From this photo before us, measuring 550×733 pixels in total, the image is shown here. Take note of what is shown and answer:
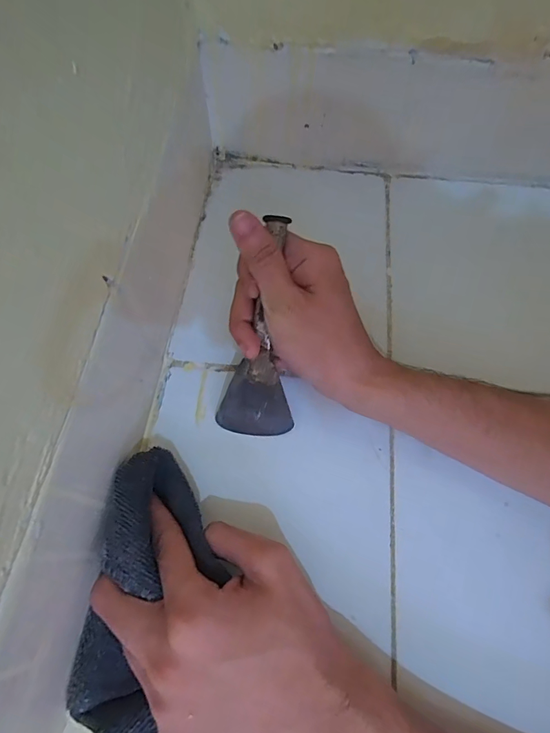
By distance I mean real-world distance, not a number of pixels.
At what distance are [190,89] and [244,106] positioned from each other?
0.149 ft

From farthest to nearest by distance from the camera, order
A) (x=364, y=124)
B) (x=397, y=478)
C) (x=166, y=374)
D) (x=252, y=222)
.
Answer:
1. (x=364, y=124)
2. (x=166, y=374)
3. (x=397, y=478)
4. (x=252, y=222)

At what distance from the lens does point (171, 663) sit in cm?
18.5

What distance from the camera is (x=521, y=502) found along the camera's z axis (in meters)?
0.270

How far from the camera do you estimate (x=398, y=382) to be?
0.248 m

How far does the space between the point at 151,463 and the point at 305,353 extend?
0.115 meters

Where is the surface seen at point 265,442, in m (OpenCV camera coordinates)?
(-0.006, 0.053, 0.288)

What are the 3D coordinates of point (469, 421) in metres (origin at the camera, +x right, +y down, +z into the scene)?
(0.114, 0.032, 0.244)

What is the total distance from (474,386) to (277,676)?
0.186 metres

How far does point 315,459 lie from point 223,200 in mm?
249

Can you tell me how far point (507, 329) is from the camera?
1.415 ft

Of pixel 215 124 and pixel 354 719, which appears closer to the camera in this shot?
pixel 354 719

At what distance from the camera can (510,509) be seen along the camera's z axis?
27.0 centimetres

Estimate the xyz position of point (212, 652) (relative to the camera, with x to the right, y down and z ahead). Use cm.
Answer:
(-2.8, 12.8, 18.7)

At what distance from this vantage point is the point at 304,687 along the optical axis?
191 mm

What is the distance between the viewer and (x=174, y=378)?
309 millimetres

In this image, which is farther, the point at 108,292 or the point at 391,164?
the point at 391,164

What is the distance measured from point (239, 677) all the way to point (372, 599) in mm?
98

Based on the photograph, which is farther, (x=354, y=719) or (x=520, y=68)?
(x=520, y=68)

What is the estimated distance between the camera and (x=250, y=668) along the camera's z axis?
0.189 m

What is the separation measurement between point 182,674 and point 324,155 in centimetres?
39.3

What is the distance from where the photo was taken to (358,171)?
1.272ft

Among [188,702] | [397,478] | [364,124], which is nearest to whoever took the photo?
[188,702]
